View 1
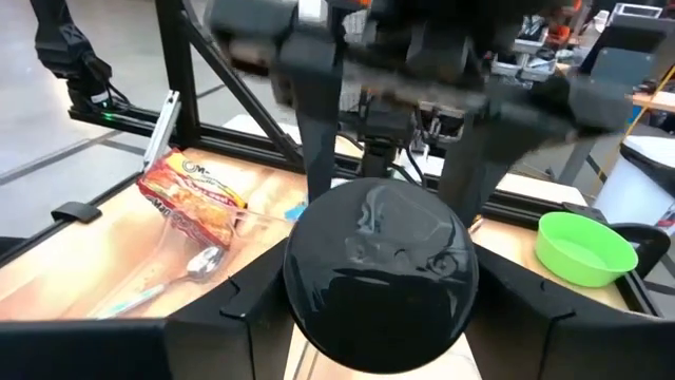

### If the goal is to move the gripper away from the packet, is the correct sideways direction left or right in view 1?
Right.

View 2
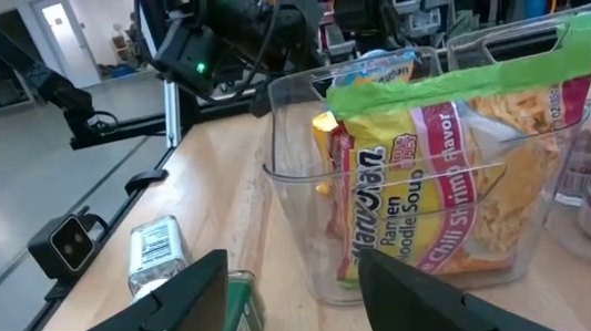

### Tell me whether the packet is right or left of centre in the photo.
Right.

